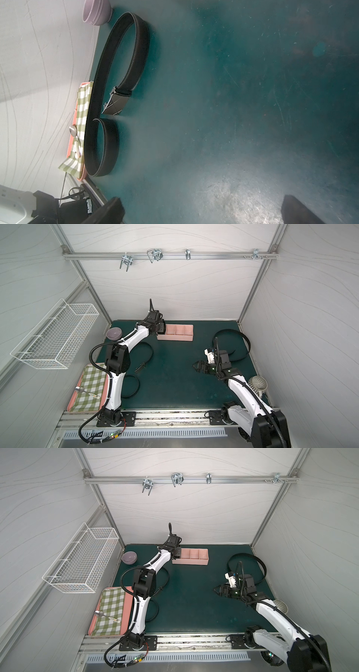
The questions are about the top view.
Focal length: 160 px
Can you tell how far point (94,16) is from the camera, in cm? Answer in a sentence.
The distance from the camera to point (94,16) is 58.0 cm.
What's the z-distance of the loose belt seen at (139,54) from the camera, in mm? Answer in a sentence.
Looking through the camera, the loose belt seen at (139,54) is about 395 mm away.
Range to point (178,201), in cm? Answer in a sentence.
The camera sees point (178,201) at a depth of 26.7 cm.
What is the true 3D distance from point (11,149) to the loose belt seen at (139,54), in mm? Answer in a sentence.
The straight-line distance between point (11,149) and the loose belt seen at (139,54) is 609 mm.
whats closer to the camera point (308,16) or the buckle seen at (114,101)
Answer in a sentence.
In the comparison between point (308,16) and the buckle seen at (114,101), the closer to the camera is point (308,16).
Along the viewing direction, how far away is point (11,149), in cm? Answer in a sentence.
The camera sees point (11,149) at a depth of 64.8 cm.
